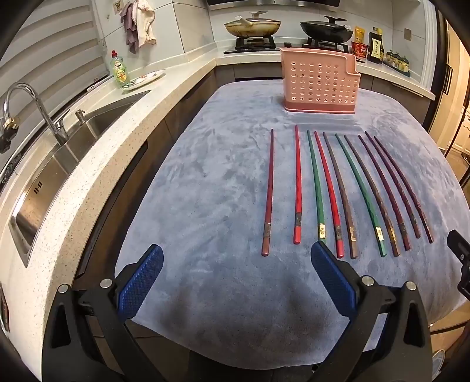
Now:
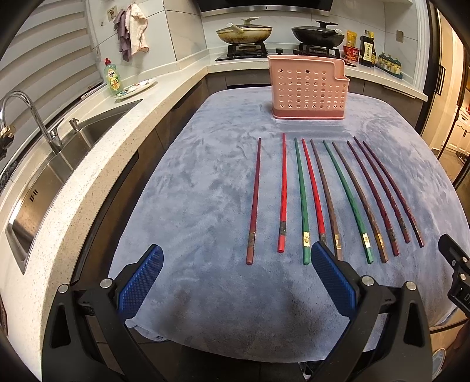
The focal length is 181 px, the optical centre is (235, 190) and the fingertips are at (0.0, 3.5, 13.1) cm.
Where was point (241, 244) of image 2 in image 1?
[257, 234]
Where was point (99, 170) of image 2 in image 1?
[107, 159]
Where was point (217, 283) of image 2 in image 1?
[232, 275]
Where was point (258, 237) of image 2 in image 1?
[273, 228]
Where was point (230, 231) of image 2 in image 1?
[245, 221]
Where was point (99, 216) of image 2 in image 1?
[107, 206]
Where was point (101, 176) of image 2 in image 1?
[109, 165]
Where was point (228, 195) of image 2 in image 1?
[242, 185]
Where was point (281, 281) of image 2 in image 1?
[298, 273]
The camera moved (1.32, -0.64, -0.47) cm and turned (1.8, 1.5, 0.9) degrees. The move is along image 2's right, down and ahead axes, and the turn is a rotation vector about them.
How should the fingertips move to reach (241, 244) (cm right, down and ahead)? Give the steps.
Same point in image 1: (257, 234)
Lens distortion: small
Without the rotation = (257, 234) rotated by (-1.8, -1.5, -0.9) degrees = (253, 240)
Disparity in x = 253 - 241 = 12 px
Pixels from centre = 253 - 235 = 18 px
Depth = (focal length * move right - pixels from centre * move ahead) / disparity = (181 * 1.32 - 18 * (-0.47)) / 12 = (238.92 - (-8.46)) / 12 = 247.38 / 12 = 20.6 cm
Right of the camera: about 0.7 cm
Down from the camera: about 6.3 cm
Offset = (right, down, depth) - fingertips = (0.7, 6.3, 20.6) - (0.0, 3.5, 13.1) = (0.7, 2.8, 7.5) cm
Would closing now pinch that exact spot? no
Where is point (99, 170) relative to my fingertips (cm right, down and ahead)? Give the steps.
Same point in image 1: (107, 159)
Lens distortion: too large to triangulate
Estimated depth: about 24.0 cm
Right of the camera: about -22.9 cm
Down from the camera: about -3.4 cm
Offset = (right, down, depth) - fingertips = (-22.9, -3.4, 24.0) - (0.0, 3.5, 13.1) = (-22.9, -6.9, 10.9) cm
Would closing now pinch that exact spot? no
